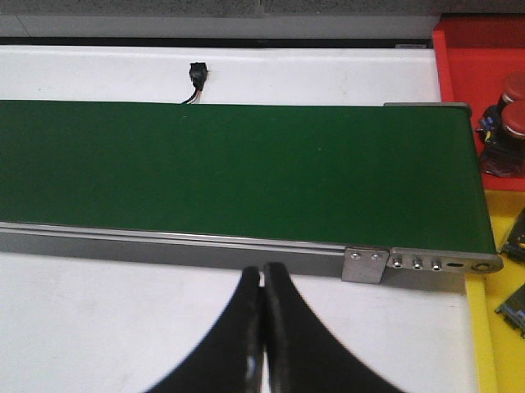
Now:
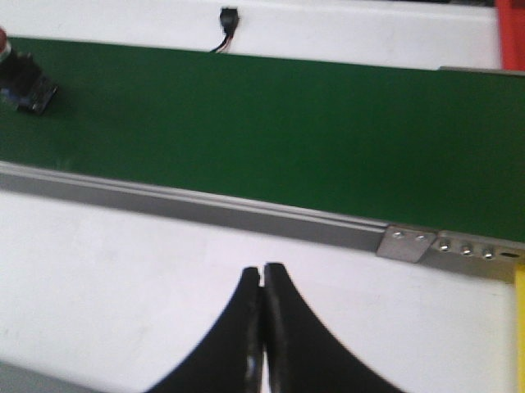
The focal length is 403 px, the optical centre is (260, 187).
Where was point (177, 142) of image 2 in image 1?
[150, 187]
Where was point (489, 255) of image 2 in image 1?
[436, 267]
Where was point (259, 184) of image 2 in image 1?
[227, 220]
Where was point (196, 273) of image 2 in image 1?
[174, 311]
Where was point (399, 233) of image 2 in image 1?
[355, 254]
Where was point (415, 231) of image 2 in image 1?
[369, 250]
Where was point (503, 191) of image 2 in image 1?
[445, 210]
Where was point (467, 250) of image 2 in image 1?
[416, 263]
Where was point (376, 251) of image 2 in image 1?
[341, 276]
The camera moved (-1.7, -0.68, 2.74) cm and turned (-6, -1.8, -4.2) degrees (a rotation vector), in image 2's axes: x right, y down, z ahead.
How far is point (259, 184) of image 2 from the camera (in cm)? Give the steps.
Match in image 1: (227, 220)
Lens distortion: small
Without the rotation = (227, 220) rotated by (6, 1.8, 4.2) degrees = (239, 176)
Shift in x = 239 − 259 = -20 px
Pixels from centre = 239 − 260 = -21 px
Depth = (focal length × move right − pixels from centre × move ahead) / shift = (403 × (-1.7) − (-21) × 2.74) / (-20) = (-685.1 − (-57.54)) / (-20) = -627.56 / (-20) = 31.4 cm
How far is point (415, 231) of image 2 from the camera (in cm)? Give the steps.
Match in image 1: (369, 250)
Lens distortion: small
Without the rotation = (369, 250) rotated by (6, 1.8, 4.2) degrees = (378, 216)
Shift in x = 378 − 415 = -37 px
Pixels from centre = 378 − 260 = 118 px
Depth = (focal length × move right − pixels from centre × move ahead) / shift = (403 × (-1.7) − 118 × 2.74) / (-37) = (-685.1 − 323.32) / (-37) = -1008.42 / (-37) = 27.3 cm
